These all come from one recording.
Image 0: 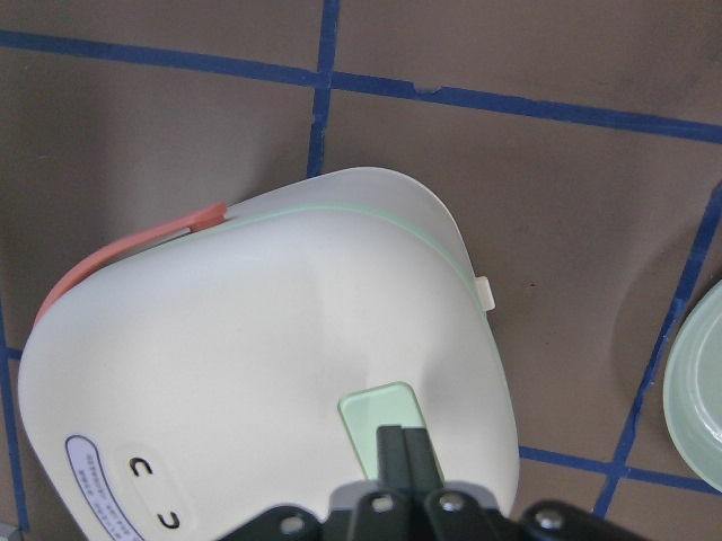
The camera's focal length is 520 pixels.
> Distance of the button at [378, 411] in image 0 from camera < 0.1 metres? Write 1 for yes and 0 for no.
0
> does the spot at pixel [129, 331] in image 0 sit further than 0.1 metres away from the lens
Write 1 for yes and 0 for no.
1
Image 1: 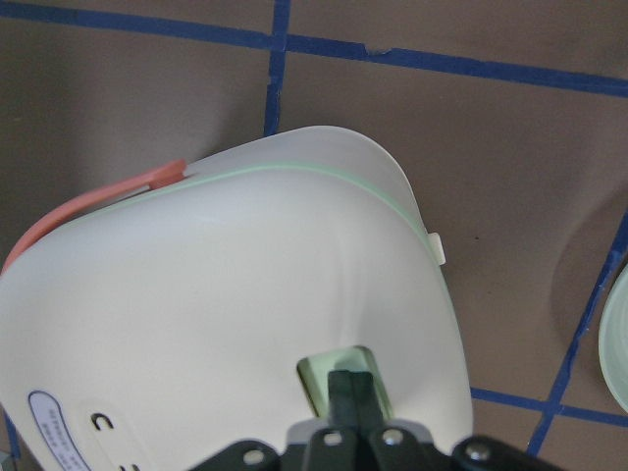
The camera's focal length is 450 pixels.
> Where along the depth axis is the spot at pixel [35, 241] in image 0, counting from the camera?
0.383 metres
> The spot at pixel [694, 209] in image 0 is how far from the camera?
0.311 metres
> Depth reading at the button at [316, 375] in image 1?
0.150 metres
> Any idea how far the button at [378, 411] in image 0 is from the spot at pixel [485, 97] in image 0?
0.211 metres
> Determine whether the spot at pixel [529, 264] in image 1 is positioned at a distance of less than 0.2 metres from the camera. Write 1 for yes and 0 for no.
0
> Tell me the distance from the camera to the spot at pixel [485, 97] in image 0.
0.306 metres
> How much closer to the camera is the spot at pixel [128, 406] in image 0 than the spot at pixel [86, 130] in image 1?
0.146 metres
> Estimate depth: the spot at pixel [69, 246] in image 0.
0.380 metres
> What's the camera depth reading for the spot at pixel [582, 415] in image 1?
0.355 metres
